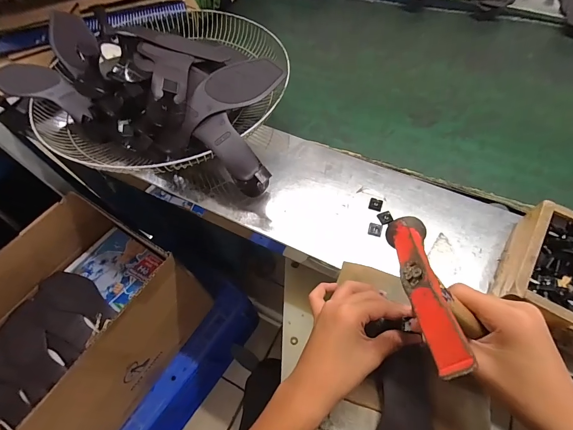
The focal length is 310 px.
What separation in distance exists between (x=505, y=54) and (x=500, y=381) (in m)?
0.727

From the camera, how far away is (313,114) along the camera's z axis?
63.0 centimetres

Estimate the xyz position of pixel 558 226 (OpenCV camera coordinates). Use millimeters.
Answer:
(340, 14, 381)

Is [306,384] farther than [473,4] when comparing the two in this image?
No

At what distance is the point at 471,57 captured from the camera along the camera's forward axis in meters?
0.691

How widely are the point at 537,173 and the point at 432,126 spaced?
0.606 ft

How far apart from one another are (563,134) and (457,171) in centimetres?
21.6

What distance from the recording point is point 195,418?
1172 mm

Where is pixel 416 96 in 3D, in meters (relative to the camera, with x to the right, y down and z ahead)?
(0.259, -0.237, 0.610)

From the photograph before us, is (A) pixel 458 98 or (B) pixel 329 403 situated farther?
(A) pixel 458 98

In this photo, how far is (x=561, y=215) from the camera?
1.250ft

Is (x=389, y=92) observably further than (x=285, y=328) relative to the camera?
Yes

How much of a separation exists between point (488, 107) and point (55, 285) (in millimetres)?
1014

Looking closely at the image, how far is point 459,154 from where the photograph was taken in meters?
0.541

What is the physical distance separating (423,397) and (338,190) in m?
0.290

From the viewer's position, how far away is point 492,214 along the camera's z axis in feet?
1.518

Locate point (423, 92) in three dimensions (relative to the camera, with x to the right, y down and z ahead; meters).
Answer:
(0.275, -0.245, 0.611)

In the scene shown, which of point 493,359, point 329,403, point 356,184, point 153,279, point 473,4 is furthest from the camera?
point 473,4

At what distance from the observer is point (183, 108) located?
43.7 cm

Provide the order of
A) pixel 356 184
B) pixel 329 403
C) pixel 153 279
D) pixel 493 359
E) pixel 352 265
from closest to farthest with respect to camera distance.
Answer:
pixel 493 359 → pixel 329 403 → pixel 352 265 → pixel 356 184 → pixel 153 279

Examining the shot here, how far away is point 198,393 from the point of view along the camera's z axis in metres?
0.965

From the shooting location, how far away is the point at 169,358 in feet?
2.618

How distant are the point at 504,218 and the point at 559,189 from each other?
12.2 centimetres
